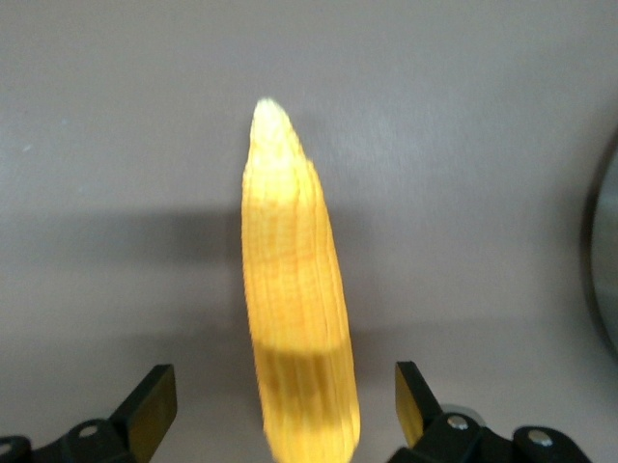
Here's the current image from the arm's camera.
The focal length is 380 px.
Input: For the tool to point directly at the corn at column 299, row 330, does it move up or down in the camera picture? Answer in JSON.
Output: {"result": "up"}
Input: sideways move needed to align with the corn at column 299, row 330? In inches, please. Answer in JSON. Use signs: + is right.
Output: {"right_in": 0.2}
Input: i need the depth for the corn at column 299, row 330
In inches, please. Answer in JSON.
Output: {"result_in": 6.3}
